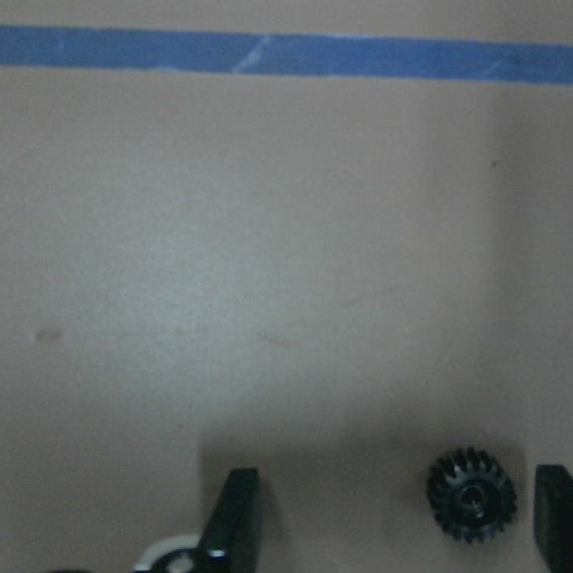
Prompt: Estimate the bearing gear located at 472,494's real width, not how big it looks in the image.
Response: 0.022 meters

